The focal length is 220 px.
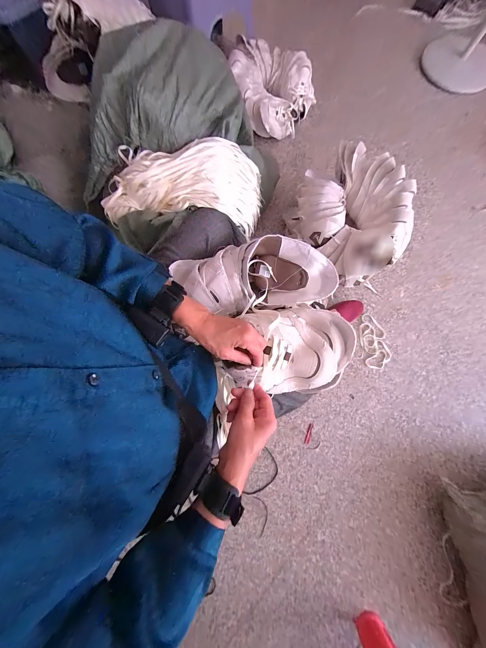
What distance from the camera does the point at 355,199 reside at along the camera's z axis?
29.13 inches

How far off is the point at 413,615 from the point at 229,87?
179.8 cm

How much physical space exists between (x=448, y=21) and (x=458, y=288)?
131.6 centimetres

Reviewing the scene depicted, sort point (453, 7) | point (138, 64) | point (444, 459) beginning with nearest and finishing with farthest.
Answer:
point (138, 64), point (444, 459), point (453, 7)

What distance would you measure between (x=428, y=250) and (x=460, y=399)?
2.055 feet

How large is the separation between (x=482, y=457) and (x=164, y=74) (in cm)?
165.5

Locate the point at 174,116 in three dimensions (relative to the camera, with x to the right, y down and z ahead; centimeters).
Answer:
(-20.0, -60.3, 63.8)

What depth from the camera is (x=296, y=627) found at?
73.2 centimetres

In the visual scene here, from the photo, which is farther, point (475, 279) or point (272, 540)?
point (475, 279)

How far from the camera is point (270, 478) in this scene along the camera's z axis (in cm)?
78.0

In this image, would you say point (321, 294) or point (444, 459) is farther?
point (444, 459)

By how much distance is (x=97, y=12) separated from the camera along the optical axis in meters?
0.712

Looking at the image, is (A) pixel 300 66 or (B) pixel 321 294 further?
(A) pixel 300 66

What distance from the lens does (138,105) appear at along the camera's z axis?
0.622m

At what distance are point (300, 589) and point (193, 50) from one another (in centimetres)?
174.3

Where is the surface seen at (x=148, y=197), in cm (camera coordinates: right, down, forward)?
(-27.9, -37.5, 65.1)

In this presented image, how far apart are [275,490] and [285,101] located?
62.76 inches

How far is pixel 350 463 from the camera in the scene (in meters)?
0.797

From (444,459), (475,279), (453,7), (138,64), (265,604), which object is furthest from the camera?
(453,7)

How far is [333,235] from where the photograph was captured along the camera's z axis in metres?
0.717

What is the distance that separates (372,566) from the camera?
74.1 cm

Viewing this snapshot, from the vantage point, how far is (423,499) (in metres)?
0.796

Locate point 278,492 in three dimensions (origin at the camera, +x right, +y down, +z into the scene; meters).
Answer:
(0.126, 0.597, 0.780)
